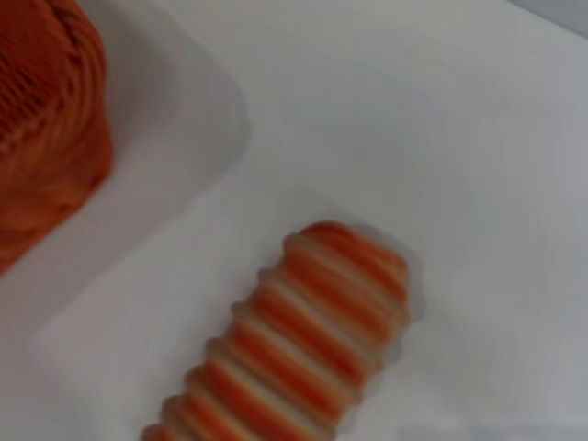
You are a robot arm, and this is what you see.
Input: What is the distance between the camera and the spot at pixel column 224, row 54?
A. 3168 mm
B. 304 mm
C. 665 mm
D. 1451 mm
Output: B
Input: Checking: how far is the spot at pixel column 459, row 107 from my camera right now?
A. 471 mm
B. 272 mm
Output: B
Input: How far is the spot at pixel column 106, row 260 from where the picture was taken?
A. 505 mm
B. 275 mm
Output: B
Input: Need depth of the spot at pixel column 282, row 410 from the camera.
A. 350 mm
B. 215 mm
Output: B
Input: Let me know whether the spot at pixel column 461, row 154 is farther from the camera than 200 mm.
A. No
B. Yes
Output: B
Input: How far does the spot at pixel column 333, row 343 sit from the spot at pixel column 224, row 54?
A. 338 mm
B. 671 mm
C. 171 mm
Output: C
Input: hey which is further back, the spot at pixel column 333, row 343 or the spot at pixel column 147, row 140
A. the spot at pixel column 147, row 140
B. the spot at pixel column 333, row 343
Output: A
